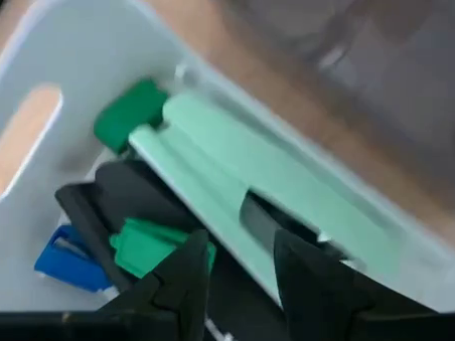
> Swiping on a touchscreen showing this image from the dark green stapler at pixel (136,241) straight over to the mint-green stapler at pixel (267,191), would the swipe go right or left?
right
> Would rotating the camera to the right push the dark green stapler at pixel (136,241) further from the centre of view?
yes
